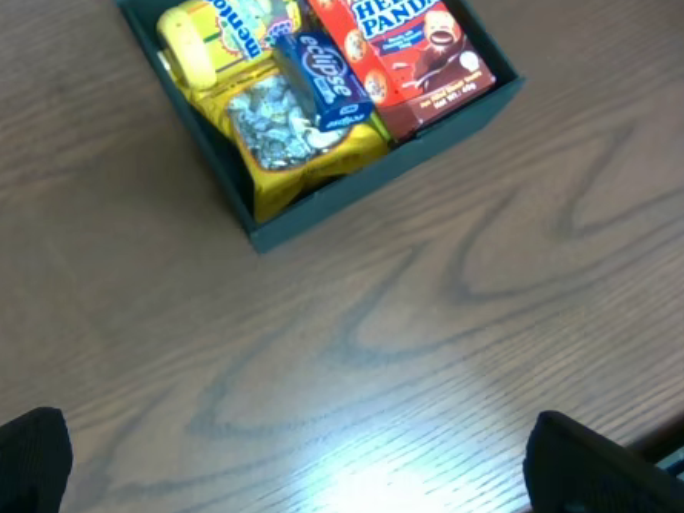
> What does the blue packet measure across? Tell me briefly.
The estimated width of the blue packet is 0.039 meters.
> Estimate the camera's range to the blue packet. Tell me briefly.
Seen from the camera, the blue packet lies at a depth of 0.324 meters.
